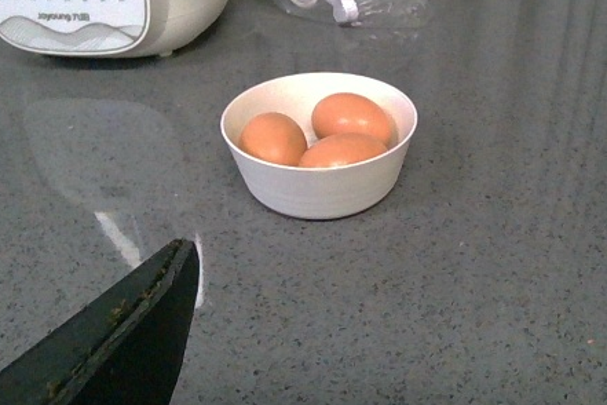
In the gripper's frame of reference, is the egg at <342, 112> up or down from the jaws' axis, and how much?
down by 9.6 cm
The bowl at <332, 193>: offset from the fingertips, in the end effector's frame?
left by 2.7 cm, down by 10.9 cm and forward by 16.6 cm
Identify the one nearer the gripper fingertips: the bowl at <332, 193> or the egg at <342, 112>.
bowl
